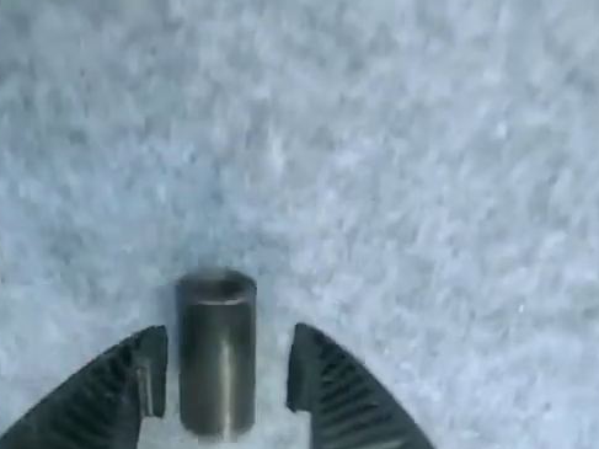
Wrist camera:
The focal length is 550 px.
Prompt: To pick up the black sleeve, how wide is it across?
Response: 1.6 centimetres

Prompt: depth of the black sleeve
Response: 10.8 centimetres

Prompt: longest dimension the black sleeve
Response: 3.6 centimetres

